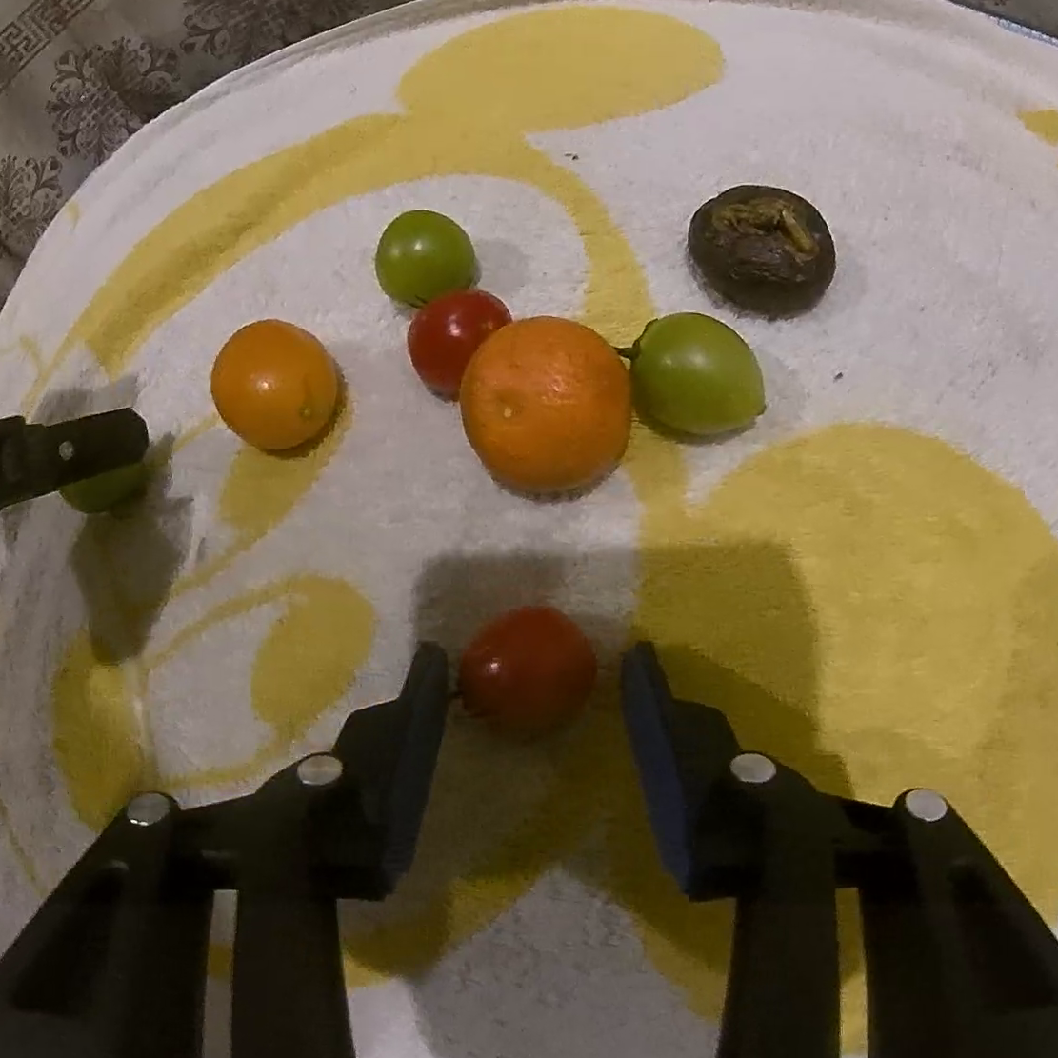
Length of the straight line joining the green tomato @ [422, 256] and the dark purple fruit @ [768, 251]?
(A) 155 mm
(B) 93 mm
B
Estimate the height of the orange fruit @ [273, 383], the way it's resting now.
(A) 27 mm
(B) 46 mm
A
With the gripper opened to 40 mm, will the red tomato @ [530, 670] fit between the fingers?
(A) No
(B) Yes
B
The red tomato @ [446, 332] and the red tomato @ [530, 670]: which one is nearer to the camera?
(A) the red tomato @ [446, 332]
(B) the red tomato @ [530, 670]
B
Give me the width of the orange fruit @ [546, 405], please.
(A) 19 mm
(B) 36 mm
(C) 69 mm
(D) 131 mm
B
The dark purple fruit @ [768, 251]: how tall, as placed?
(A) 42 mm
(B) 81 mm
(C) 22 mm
C
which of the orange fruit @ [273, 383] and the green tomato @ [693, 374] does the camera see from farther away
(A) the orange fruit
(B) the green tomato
A
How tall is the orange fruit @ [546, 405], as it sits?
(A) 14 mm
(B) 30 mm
B
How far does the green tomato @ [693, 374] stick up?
21 mm
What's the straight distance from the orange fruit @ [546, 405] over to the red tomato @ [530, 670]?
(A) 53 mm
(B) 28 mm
A
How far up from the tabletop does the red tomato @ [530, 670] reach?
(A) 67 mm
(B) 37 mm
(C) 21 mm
C
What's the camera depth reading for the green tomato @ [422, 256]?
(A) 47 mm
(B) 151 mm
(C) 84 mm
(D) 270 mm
B
